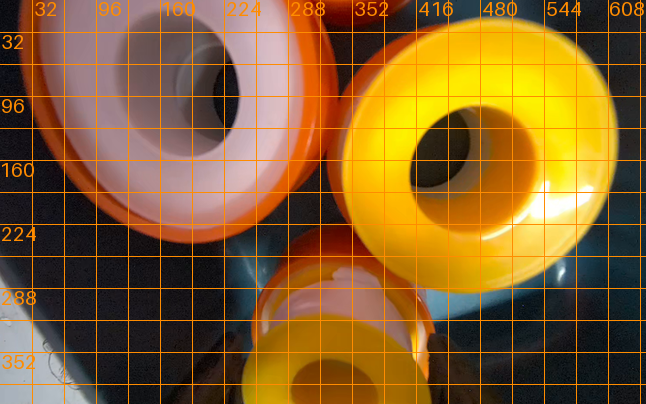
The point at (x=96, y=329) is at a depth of 8.8cm.
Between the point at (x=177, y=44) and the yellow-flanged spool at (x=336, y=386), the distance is 10.5cm.
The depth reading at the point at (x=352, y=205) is 7.0cm.
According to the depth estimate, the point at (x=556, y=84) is 5.5cm from the camera.
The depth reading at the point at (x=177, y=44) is 7.9cm.
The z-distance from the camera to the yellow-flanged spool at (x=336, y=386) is 9.5cm.
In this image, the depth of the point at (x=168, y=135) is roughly 7.9cm.
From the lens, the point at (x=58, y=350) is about 8.2cm away.
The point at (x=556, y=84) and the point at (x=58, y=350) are 13.3cm apart.
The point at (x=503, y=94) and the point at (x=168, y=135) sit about 8.1cm from each other.
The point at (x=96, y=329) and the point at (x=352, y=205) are 8.1cm apart.
